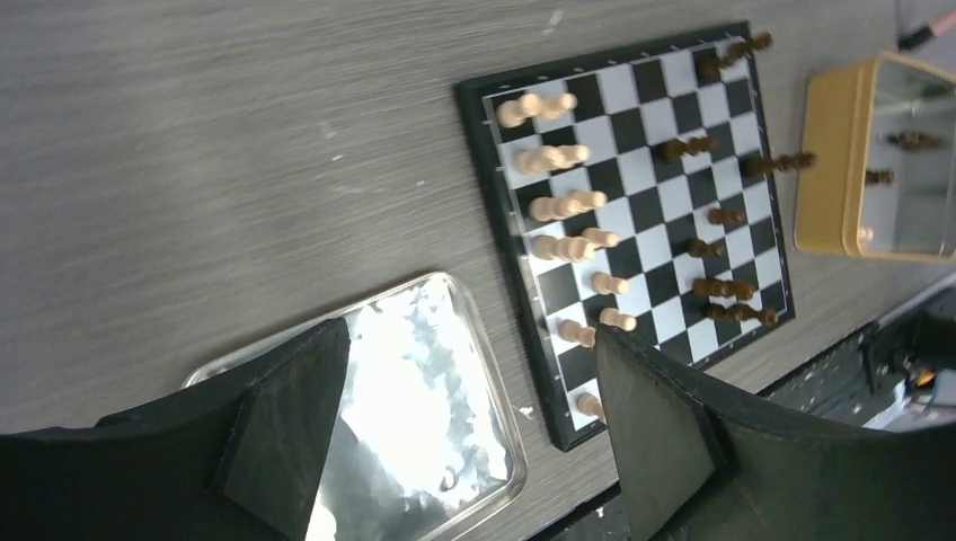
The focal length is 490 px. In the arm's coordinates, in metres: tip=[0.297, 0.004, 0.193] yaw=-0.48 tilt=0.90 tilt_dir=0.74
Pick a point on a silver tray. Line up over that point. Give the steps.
Silver tray: at (417, 395)
Where the gripper would land: (361, 288)
Gap right in the image ≈ 0.037 m
Gap up in the image ≈ -0.075 m
Image right, in the arm's axes = (cos(yaw), sin(yaw)) = (cos(-0.48), sin(-0.48)) = (0.887, -0.462)
Image up, in the arm's axes = (-sin(yaw), cos(yaw)) = (0.462, 0.887)
Move = gap right * image right + gap up * image up = 0.037 * (0.887, -0.462) + (-0.075) * (0.462, 0.887) = (-0.002, -0.084) m
Goal = tip + move = (0.297, 0.004) + (-0.002, -0.084) = (0.295, -0.080) m
Distance to move = sqrt((-0.002)^2 + (-0.084)^2) = 0.084 m
Already lined up (within 0.02 m)? 0.084 >= 0.02, so no
